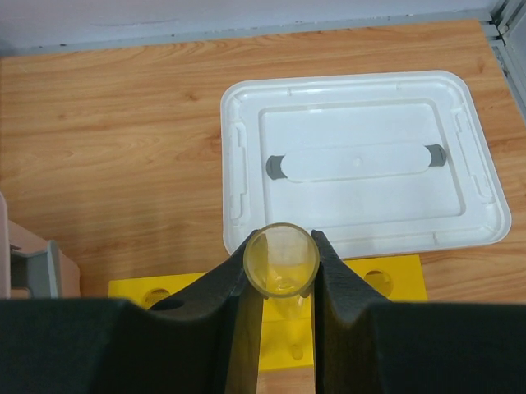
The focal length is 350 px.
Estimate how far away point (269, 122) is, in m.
0.410
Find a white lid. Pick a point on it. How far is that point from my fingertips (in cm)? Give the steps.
Where the fingertips would meet: at (289, 241), depth ≈ 14.9 cm
White lid: at (343, 130), depth ≈ 41.0 cm
Ahead = object depth - fingertip depth = 41.0 - 14.9 = 26.1 cm
Right of the fingertips ≈ 5.3 cm
Down from the fingertips ≈ -9.4 cm
Straight-line distance = √(ahead² + right² + down²) = √(26.1² + 5.3² + (-9.4)²) = 28.2 cm
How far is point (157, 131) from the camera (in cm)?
40.4
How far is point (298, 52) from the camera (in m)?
0.455
